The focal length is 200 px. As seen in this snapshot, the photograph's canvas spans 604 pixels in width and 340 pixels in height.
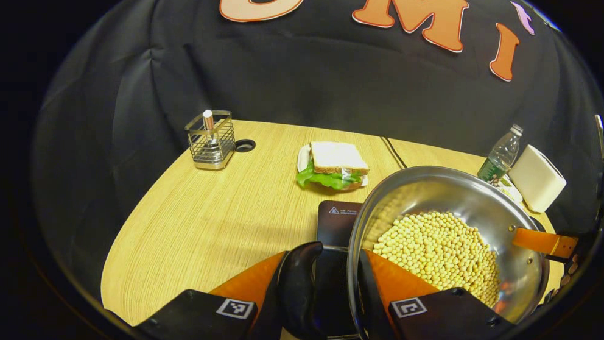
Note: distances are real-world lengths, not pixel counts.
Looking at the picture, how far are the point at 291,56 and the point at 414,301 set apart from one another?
1.951 ft

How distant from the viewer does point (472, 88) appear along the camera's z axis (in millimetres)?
383

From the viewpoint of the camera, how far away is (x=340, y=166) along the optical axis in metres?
0.361

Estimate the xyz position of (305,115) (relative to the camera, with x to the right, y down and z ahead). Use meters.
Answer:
(0.010, -0.193, 0.587)

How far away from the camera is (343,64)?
1.502ft

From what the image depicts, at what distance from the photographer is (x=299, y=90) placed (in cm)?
53.3

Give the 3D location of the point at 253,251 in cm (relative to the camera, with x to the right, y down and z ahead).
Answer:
(-6.9, 12.8, 24.3)

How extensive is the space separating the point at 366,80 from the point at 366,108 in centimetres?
9.8

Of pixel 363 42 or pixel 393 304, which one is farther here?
pixel 363 42

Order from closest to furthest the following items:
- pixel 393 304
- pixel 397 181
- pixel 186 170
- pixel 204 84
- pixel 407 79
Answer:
pixel 393 304, pixel 397 181, pixel 186 170, pixel 407 79, pixel 204 84

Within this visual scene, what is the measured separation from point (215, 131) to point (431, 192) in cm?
35.9

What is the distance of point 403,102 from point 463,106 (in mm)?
225

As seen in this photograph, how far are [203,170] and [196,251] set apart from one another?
0.204 m

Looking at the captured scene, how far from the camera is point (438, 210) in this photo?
8.61 inches

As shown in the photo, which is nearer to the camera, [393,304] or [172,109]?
[393,304]

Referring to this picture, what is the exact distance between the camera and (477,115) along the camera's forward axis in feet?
1.460

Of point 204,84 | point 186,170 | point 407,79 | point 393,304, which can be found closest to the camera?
point 393,304

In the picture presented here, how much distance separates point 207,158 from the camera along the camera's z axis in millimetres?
365

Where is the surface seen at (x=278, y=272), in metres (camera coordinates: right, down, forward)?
(-0.017, 0.077, 0.112)

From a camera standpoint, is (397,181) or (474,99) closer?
(397,181)

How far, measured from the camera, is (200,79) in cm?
52.6

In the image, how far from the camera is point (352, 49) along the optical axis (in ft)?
1.382

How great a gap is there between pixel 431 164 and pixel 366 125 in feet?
0.805
